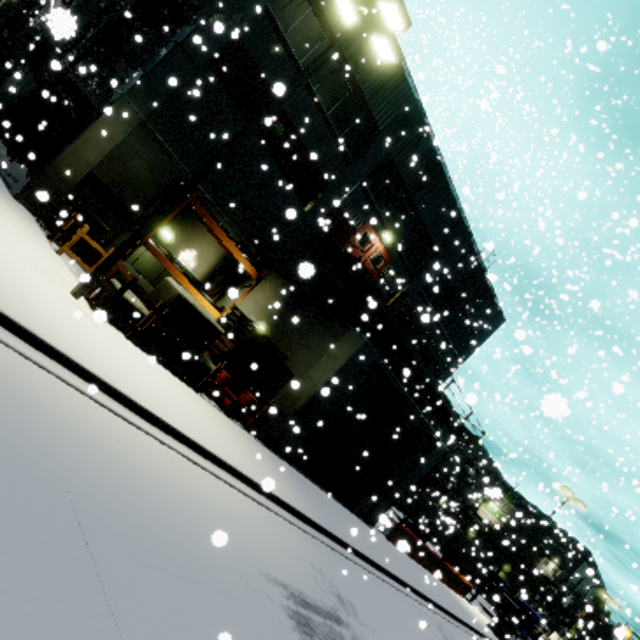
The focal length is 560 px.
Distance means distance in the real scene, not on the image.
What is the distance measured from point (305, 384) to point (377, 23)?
10.6 m

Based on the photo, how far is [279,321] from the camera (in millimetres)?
21763

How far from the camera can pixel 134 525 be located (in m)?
6.22

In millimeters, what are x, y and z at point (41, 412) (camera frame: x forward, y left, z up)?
(6817, 3385, -1163)

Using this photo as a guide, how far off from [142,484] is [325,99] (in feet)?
64.8

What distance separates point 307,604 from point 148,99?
17.1m

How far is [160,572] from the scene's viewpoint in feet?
18.9

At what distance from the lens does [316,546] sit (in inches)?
519

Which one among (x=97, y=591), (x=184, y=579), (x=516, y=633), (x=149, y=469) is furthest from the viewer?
(x=516, y=633)

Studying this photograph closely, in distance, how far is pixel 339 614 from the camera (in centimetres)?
983

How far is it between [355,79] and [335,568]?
19.2 metres

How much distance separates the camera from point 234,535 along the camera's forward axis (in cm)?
879

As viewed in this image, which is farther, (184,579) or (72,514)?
(184,579)

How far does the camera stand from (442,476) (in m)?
77.1

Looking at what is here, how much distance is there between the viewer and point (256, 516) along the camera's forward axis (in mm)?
10976

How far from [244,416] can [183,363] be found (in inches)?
135

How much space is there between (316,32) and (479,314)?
19.8 m

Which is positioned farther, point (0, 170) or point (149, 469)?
point (0, 170)

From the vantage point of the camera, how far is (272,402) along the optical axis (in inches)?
694

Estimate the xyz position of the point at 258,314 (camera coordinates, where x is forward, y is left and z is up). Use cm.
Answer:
(2263, 243, 9)

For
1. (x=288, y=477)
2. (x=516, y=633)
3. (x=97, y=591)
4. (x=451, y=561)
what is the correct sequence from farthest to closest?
(x=451, y=561)
(x=516, y=633)
(x=288, y=477)
(x=97, y=591)

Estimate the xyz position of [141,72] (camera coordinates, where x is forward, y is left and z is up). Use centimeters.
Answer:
(1969, 593, 810)

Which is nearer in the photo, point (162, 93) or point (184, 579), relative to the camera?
point (184, 579)
